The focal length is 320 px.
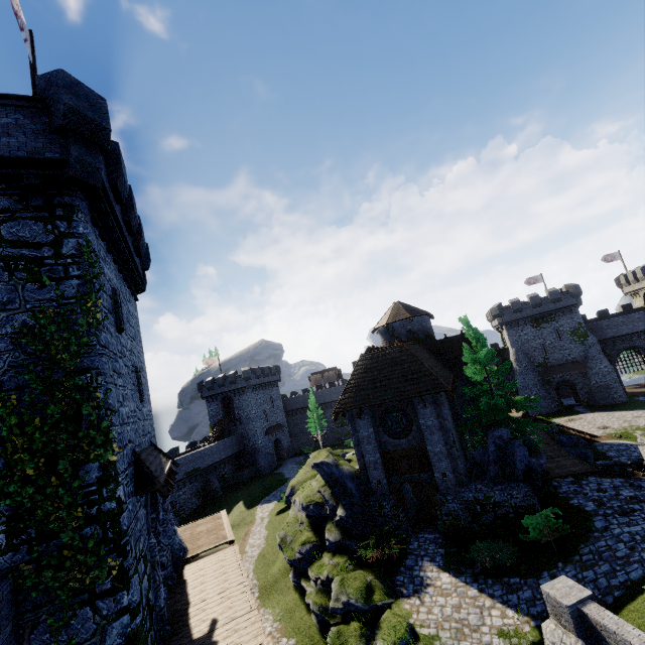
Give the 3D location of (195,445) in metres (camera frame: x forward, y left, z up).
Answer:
(50.69, 20.04, -19.40)

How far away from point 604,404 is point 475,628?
4597 centimetres

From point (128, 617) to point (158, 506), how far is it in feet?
20.9

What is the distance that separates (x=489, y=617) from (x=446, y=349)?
20787 mm

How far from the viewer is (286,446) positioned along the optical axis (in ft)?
198

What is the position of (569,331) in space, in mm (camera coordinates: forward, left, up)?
(47125, -36154, -1252)

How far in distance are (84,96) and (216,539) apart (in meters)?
19.0

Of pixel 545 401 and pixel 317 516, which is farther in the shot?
pixel 545 401

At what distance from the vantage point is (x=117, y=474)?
8.57m

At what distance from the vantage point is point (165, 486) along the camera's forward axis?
441 inches

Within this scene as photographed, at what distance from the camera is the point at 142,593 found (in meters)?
8.92

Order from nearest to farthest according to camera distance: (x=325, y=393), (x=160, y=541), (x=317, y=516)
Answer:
(x=160, y=541), (x=317, y=516), (x=325, y=393)

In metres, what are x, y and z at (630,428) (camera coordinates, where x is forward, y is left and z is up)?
(32.50, -31.03, -10.71)

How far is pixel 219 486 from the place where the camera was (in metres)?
46.3

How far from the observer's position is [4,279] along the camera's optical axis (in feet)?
27.9

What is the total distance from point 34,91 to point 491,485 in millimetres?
25708

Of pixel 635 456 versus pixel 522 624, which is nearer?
pixel 522 624

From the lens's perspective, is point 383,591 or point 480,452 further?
point 480,452

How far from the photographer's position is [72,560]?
24.7 ft

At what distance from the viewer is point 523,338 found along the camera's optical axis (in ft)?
162

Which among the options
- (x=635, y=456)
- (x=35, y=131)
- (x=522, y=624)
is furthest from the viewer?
(x=635, y=456)

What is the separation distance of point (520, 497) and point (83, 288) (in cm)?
2063

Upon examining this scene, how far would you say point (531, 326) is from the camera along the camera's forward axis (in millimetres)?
49000
